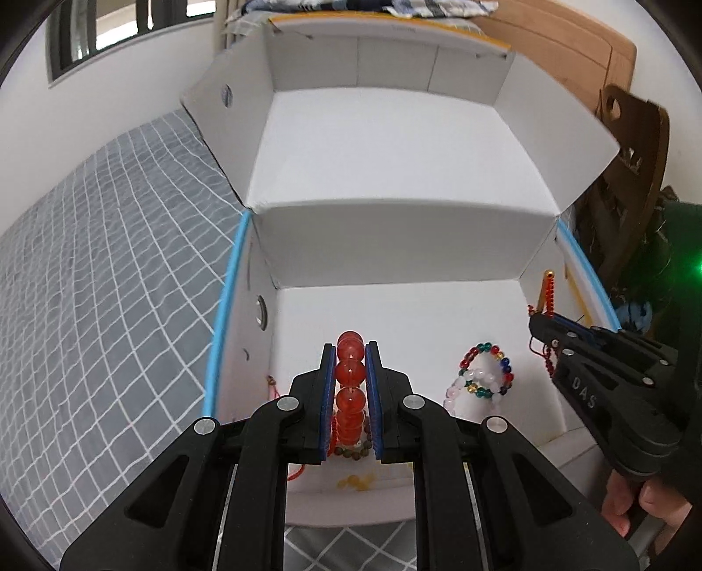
distance from camera to pixel <536, 439>:
20 centimetres
nearer of pixel <219, 113> and pixel <353, 272>:
pixel <219, 113>
pixel <531, 269> observed depth:
29 centimetres
estimated depth of pixel <159, 191>:
47 centimetres
pixel <148, 300> camera range:
29 centimetres
pixel <363, 122> depth (from camera):
26 centimetres
